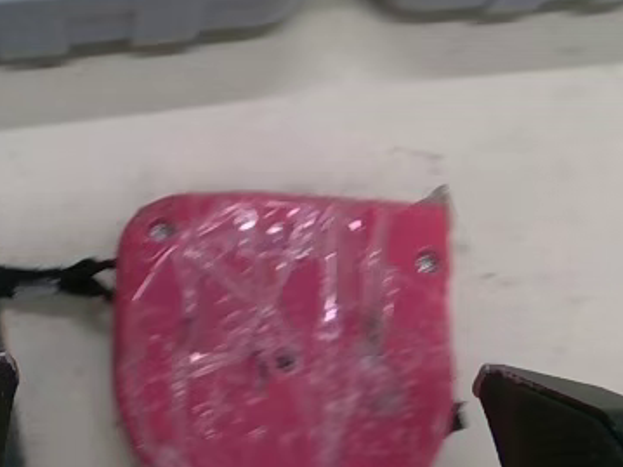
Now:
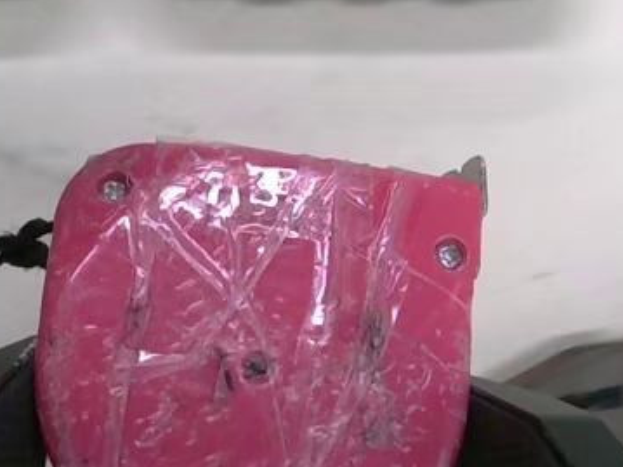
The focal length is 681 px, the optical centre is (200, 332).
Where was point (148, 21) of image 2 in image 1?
[380, 51]
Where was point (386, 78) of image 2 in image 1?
out of view
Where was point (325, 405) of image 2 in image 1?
moved
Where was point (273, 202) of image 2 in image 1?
moved
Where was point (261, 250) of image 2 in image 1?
moved
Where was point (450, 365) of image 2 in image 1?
moved
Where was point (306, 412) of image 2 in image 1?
moved
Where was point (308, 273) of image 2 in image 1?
moved
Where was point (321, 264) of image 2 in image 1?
moved
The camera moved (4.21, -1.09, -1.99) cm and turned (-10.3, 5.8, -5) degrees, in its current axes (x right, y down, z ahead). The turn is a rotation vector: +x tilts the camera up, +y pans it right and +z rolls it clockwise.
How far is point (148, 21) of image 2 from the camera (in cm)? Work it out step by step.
In image 1: (380, 51)
Lens distortion: small
With the camera's turn undone = (380, 51) rotated by (10.3, -5.8, 5) degrees = (352, -80)
Parallax in x = 352 - 148 = 204 px
Pixels from centre = 352 - 200 = 152 px
Depth = (focal length * move right - pixels from centre * move ahead) / parallax = (681 * 4.21 - 152 * (-1.99)) / 204 = (2867.01 - (-302.48)) / 204 = 3169.49 / 204 = 15.5 cm
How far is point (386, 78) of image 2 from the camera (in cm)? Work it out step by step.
In image 1: out of view, so can't triangulate
Depth: about 16.7 cm
